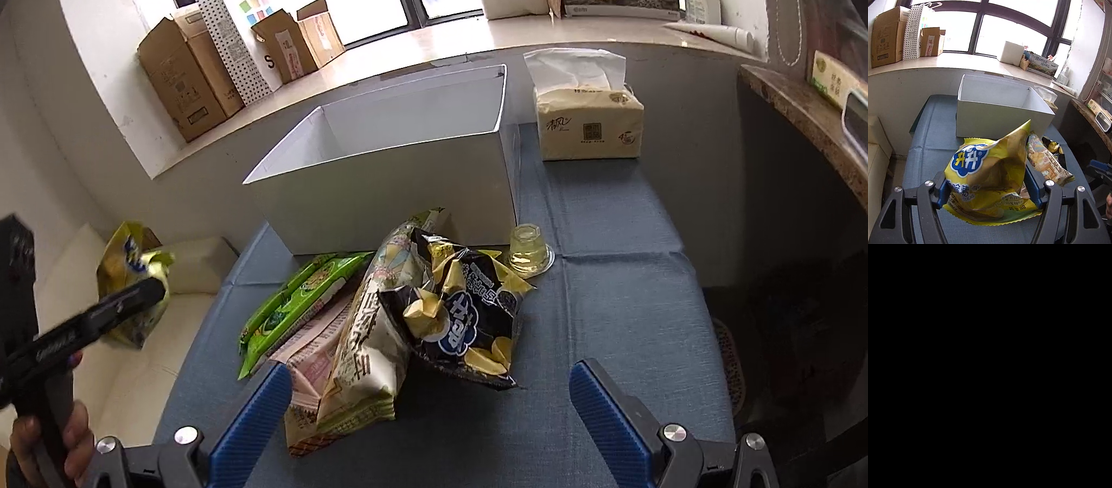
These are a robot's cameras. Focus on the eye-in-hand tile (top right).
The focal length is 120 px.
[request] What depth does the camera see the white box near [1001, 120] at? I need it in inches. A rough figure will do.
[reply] 12 in
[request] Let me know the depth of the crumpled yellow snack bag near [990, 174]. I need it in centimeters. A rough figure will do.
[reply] 7 cm
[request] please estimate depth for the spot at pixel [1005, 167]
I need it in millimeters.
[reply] 80 mm
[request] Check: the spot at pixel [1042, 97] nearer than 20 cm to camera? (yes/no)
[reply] no
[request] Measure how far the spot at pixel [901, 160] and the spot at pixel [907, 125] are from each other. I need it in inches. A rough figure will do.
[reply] 17 in
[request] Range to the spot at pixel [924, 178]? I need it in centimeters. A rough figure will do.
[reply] 21 cm
